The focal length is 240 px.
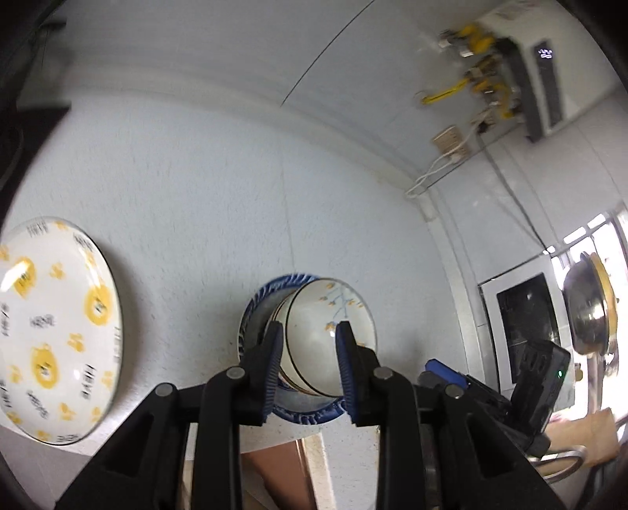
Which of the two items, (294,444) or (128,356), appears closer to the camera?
(128,356)

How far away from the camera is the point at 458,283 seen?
25.04 inches

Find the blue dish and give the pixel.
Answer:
(258, 309)

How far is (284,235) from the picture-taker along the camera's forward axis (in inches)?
13.82

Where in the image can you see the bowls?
[322, 334]

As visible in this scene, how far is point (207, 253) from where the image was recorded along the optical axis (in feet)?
0.878

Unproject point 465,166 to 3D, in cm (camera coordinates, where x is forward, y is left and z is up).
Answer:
(64.4, -51.9, 33.3)

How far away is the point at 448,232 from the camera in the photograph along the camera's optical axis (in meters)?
0.692

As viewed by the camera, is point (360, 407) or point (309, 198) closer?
point (360, 407)

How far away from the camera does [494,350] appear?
504 millimetres

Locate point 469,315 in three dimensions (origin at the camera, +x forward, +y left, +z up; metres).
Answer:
(0.591, -0.467, -0.150)

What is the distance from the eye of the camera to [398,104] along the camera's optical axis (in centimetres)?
44.3

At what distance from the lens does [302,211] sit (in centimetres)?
39.5

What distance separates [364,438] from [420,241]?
0.544 m

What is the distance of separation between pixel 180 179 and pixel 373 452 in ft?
1.594

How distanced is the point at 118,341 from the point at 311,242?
0.299m

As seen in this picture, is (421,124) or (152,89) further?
(421,124)

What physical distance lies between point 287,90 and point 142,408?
1.710 feet

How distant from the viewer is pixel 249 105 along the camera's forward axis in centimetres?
39.5

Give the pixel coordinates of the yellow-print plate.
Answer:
(59, 334)
